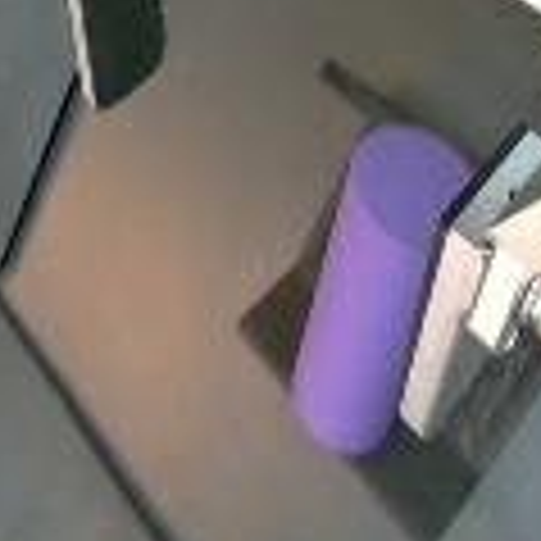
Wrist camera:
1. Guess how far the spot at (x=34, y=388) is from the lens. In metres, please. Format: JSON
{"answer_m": 0.442}
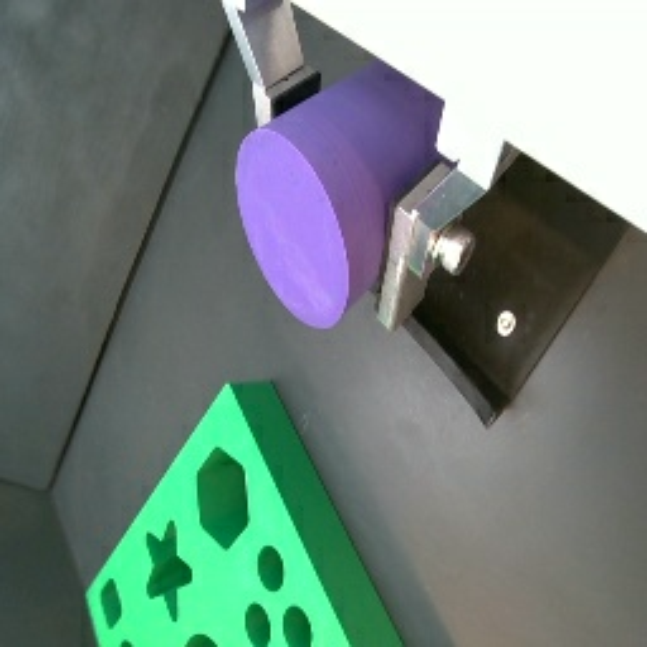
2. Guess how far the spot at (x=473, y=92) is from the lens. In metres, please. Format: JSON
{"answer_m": 0.072}
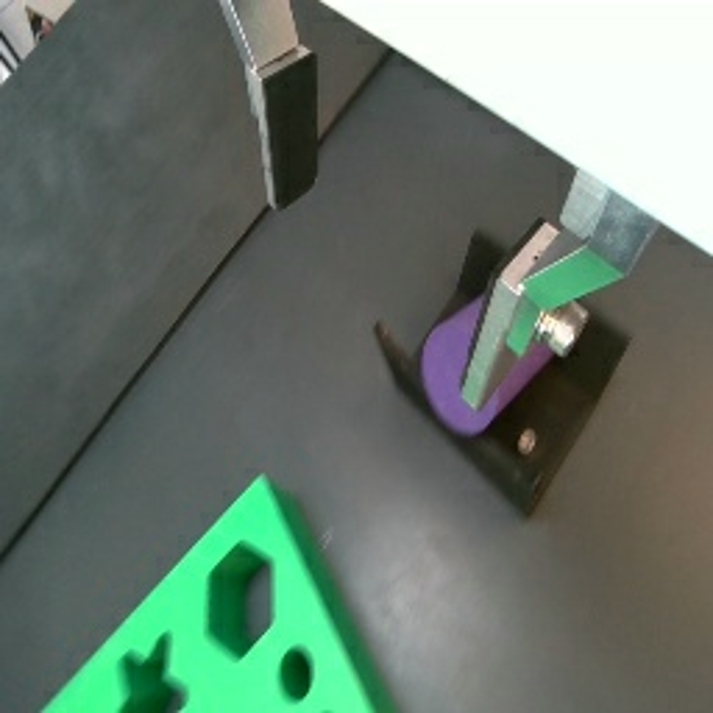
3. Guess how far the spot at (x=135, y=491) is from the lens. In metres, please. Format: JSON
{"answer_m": 0.393}
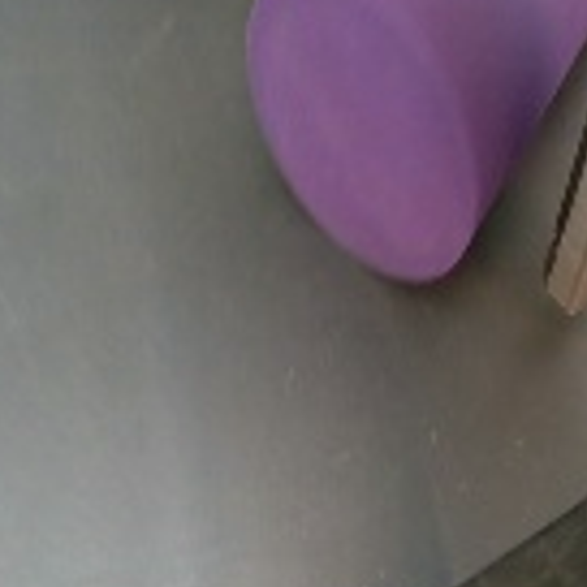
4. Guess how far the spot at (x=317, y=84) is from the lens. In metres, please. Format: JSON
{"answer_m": 0.118}
